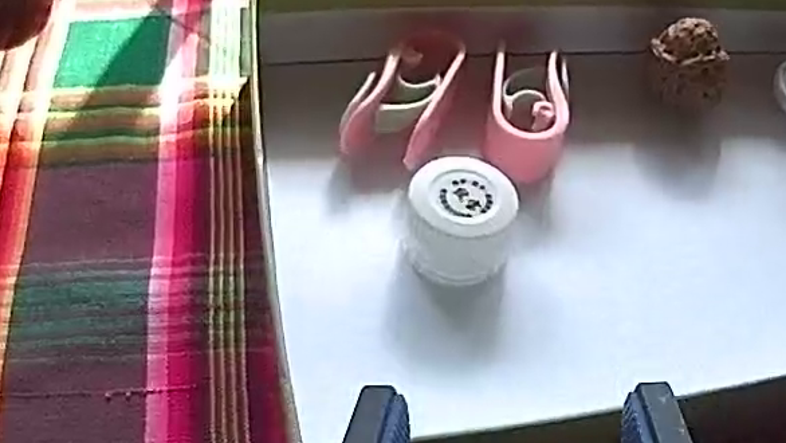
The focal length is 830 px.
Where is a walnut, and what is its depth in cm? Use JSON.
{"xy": [687, 65], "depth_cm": 24.4}
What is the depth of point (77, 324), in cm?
17.6
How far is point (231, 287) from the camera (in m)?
0.192
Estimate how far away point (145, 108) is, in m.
0.226
